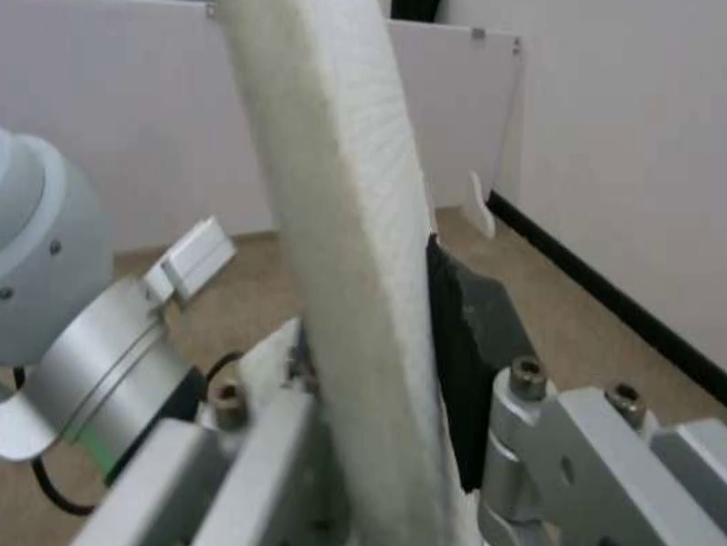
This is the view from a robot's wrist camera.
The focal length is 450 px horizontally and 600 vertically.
Input: Depth of point column 209, row 61 from the viewer?
Output: The camera is 93.4 centimetres from point column 209, row 61.
Input: Point column 608, row 254 is less than 64 centimetres from camera, true? Return a boolean.
Output: false
Input: Can you measure point column 608, row 254 to point column 66, row 456?
Output: Somewhere around 121.2 centimetres.
Input: distance between point column 448, row 119 and point column 710, row 253?
Output: Looks like 66.6 centimetres.
Input: which one closer to camera, point column 710, row 253 or point column 448, row 119?
Output: Point column 710, row 253 is closer.
Input: Tell me: point column 66, row 456 or point column 263, row 276, which is nearer the camera?
Output: Point column 66, row 456 sits closer.
Input: How far away does point column 288, row 312 sit from the point where this was shot?
Output: Roughly 97.1 centimetres from the viewpoint.
